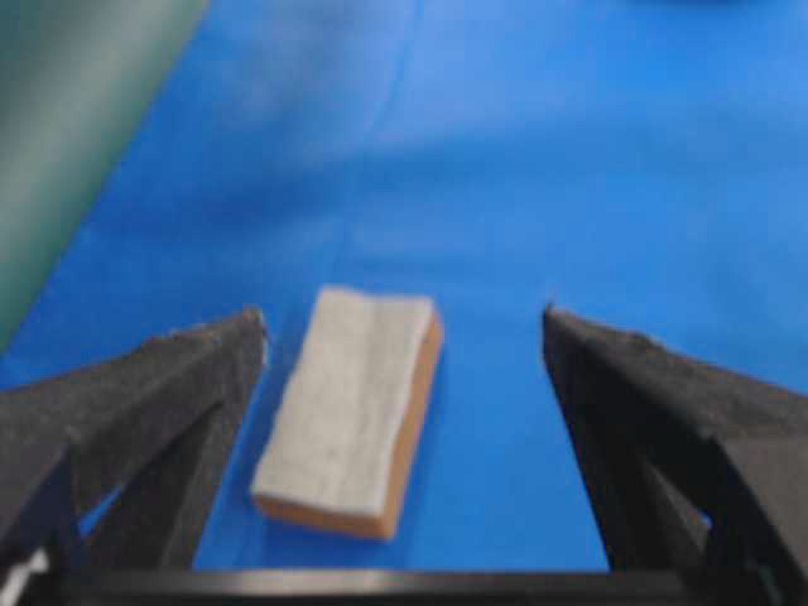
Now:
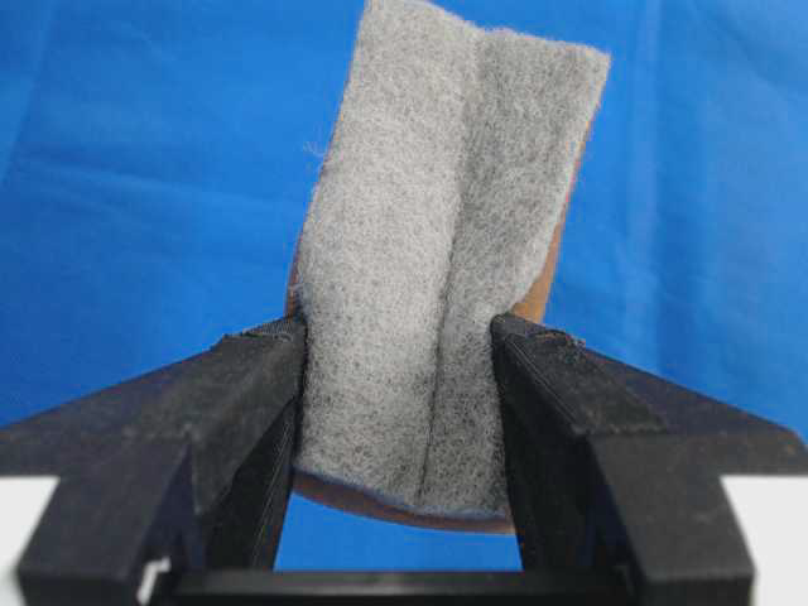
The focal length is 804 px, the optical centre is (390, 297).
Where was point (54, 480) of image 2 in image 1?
moved
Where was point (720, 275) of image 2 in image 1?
out of view
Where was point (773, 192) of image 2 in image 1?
out of view
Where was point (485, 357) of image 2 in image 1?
moved
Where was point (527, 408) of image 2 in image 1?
on the gripper
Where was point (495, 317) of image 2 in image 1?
moved
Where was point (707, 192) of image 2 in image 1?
out of view
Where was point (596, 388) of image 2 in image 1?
on the gripper
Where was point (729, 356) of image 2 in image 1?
out of view
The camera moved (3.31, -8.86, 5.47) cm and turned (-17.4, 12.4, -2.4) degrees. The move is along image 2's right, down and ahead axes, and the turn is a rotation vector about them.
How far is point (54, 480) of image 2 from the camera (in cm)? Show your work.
In image 1: it moved, so can't triangulate
Depth by eye ≈ 8.8 cm
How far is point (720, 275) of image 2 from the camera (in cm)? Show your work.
In image 1: out of view, so can't triangulate
Depth by eye ≈ 32.7 cm
